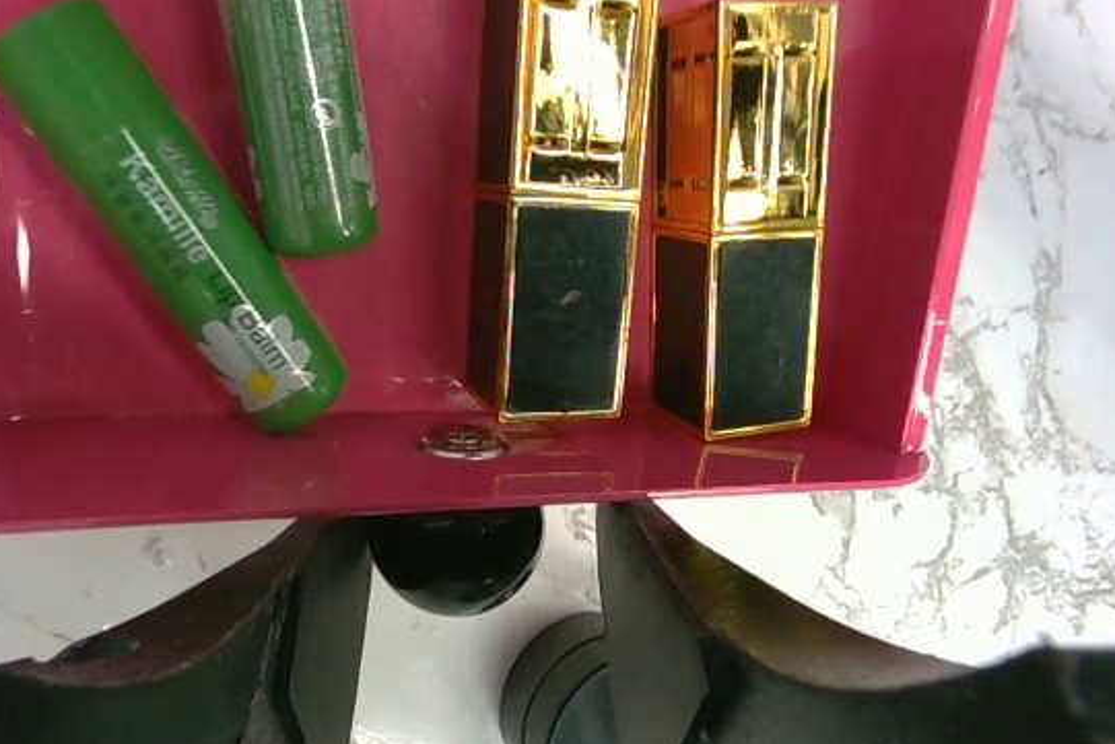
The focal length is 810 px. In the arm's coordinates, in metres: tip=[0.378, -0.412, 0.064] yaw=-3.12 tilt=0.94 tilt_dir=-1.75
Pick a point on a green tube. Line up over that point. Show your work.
Green tube: at (66, 66)
Where the gripper would land: (485, 495)
Gap right in the image ≈ -0.066 m
Gap up in the image ≈ 0.061 m
Image right, in the arm's axes = (cos(yaw), sin(yaw)) = (cos(-3.12), sin(-3.12)) = (-1.000, -0.022)
Image up, in the arm's axes = (-sin(yaw), cos(yaw)) = (0.022, -1.000)
Move = gap right · image right + gap up · image up = -0.066 · (-1.000, -0.022) + 0.061 · (0.022, -1.000) = (0.067, -0.060) m
Target = tip + move = (0.378, -0.412) + (0.067, -0.060) = (0.445, -0.472) m
Distance to move = √(0.067² + (-0.060)²) = 0.090 m
Lined up already (within 0.02 m)? 0.090 ≥ 0.02, so no
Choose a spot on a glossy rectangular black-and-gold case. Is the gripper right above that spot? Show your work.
Glossy rectangular black-and-gold case: at (745, 66)
Where the gripper would land: (485, 495)
Gap right in the image ≈ 0.036 m
Gap up in the image ≈ 0.071 m
Image right, in the arm's axes = (cos(yaw), sin(yaw)) = (cos(-3.12), sin(-3.12)) = (-1.000, -0.022)
Image up, in the arm's axes = (-sin(yaw), cos(yaw)) = (0.022, -1.000)
Move = gap right · image right + gap up · image up = 0.036 · (-1.000, -0.022) + 0.071 · (0.022, -1.000) = (-0.034, -0.072) m
Target = tip + move = (0.378, -0.412) + (-0.034, -0.072) = (0.344, -0.484) m
Distance to move = √((-0.034)² + (-0.072)²) = 0.080 m
Lined up (within 0.02 m)? 0.080 ≥ 0.02, so no
